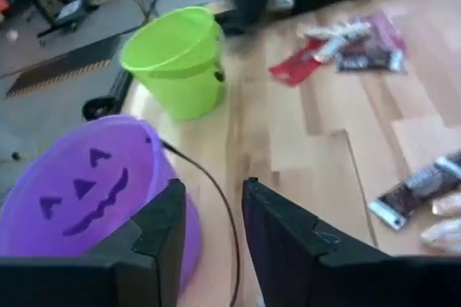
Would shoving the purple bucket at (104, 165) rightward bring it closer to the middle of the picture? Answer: yes
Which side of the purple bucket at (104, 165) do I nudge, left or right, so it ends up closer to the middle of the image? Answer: left
